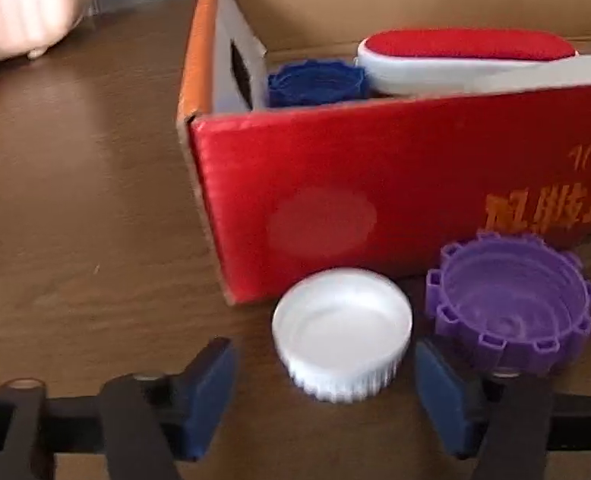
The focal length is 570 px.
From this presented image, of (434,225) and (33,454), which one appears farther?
(434,225)

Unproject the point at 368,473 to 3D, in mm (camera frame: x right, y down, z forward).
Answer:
(19, 63, 144)

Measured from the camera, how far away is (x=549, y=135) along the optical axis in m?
0.163

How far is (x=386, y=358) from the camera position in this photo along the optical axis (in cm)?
15.7

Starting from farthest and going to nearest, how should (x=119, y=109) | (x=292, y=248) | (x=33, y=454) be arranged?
(x=119, y=109) → (x=292, y=248) → (x=33, y=454)

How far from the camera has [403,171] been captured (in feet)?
0.545

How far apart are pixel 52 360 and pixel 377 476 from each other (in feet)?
0.383

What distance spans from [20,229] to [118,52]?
232 millimetres

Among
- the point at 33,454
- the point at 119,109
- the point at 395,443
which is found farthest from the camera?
the point at 119,109

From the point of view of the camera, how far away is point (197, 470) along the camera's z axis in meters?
0.149

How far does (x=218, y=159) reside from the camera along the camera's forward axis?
15.7 cm

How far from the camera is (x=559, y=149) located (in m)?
0.166

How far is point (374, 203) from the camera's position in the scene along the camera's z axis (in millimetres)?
173

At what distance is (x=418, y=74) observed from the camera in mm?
286

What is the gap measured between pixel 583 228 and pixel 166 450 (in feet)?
0.568

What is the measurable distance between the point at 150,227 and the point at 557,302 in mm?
165

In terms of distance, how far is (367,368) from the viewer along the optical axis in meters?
0.156

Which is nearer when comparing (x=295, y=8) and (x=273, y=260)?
(x=273, y=260)

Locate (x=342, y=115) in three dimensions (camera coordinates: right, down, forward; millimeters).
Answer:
(13, -34, 152)

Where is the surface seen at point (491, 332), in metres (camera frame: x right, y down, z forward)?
(0.055, 0.026, 0.152)

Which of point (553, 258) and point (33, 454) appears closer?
point (33, 454)

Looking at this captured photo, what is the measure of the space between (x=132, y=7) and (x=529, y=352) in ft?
1.738

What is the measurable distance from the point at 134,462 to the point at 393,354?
9.8 centimetres
